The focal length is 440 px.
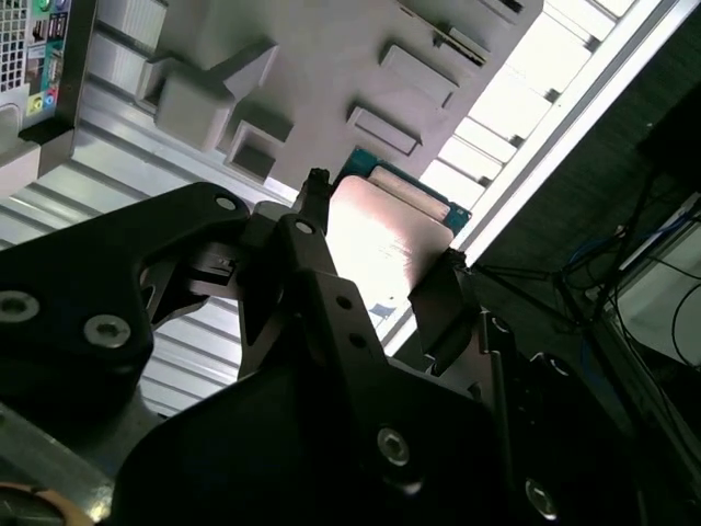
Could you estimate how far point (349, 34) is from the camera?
0.298 metres

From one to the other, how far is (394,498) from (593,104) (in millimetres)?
350

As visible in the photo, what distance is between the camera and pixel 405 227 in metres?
0.141

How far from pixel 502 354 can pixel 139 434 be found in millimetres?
76

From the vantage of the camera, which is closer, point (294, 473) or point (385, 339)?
point (294, 473)

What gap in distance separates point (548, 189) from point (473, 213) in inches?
39.14

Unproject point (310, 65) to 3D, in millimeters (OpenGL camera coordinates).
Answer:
(-27, 140, -310)

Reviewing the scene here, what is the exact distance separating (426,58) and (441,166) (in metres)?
0.085

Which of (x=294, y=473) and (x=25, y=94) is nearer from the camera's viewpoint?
(x=294, y=473)

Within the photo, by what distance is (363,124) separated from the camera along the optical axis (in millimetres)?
322

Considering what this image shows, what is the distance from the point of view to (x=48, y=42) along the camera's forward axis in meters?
0.282

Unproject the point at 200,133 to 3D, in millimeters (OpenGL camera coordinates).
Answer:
(-68, 58, -198)

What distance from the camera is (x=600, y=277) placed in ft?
4.315

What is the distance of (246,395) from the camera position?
0.068m

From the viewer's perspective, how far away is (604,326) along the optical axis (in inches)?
42.29

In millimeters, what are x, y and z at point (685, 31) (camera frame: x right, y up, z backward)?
(783, 534, -1001)

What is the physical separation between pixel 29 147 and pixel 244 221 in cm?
28.1

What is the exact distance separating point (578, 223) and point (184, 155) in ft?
4.090

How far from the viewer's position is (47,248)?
0.229 ft

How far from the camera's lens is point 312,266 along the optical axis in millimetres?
94

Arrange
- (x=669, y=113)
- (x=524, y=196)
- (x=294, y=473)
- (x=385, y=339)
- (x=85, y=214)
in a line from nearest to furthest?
1. (x=294, y=473)
2. (x=524, y=196)
3. (x=85, y=214)
4. (x=385, y=339)
5. (x=669, y=113)

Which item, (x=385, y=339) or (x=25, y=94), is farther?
(x=385, y=339)

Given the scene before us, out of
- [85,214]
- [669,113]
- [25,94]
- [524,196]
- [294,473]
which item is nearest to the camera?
[294,473]
